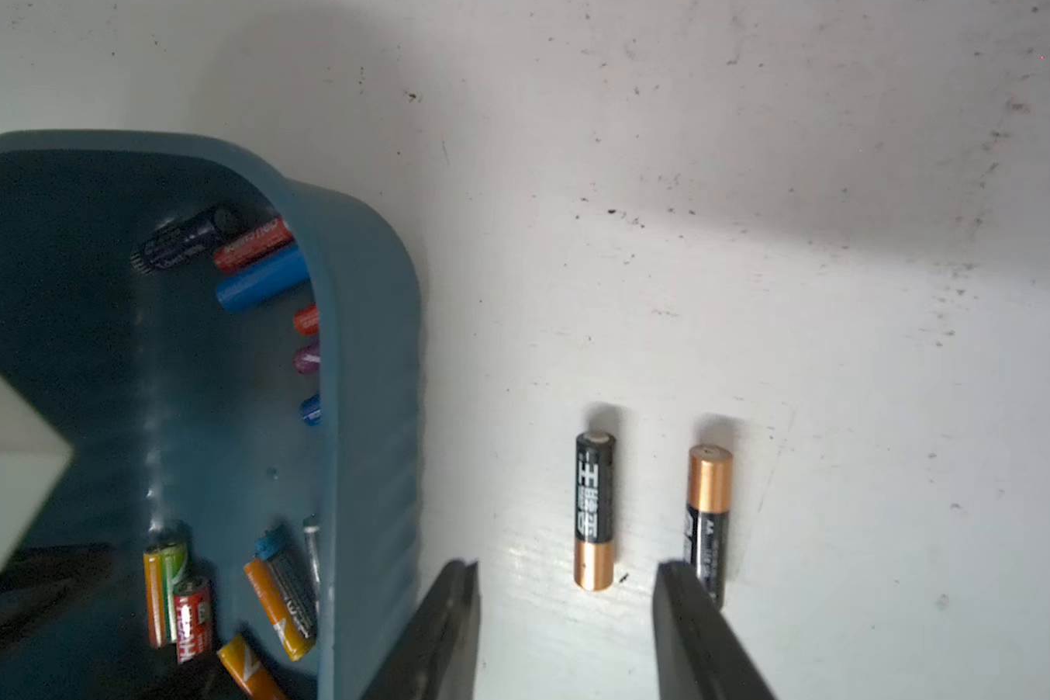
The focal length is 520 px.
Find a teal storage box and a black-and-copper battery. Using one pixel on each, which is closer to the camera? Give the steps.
Teal storage box: at (167, 384), depth ≈ 23.2 cm
Black-and-copper battery: at (595, 442), depth ≈ 17.4 cm
Compare the depths: 17.4 < 23.2
Closer: black-and-copper battery
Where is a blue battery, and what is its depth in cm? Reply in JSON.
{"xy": [275, 274], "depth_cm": 19.8}
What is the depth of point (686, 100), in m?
0.168
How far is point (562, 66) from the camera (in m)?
0.177
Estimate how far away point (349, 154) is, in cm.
20.1
